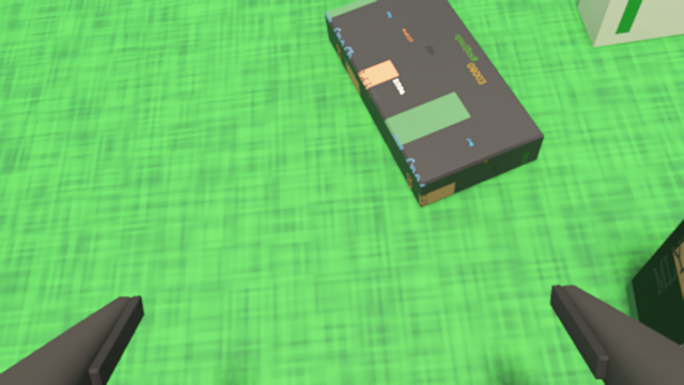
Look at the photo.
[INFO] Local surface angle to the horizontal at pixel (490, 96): 0 deg
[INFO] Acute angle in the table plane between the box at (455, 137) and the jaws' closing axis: 69 deg
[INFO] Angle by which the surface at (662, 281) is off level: 90 deg
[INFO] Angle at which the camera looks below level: 60 deg
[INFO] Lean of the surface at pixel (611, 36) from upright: 0 deg
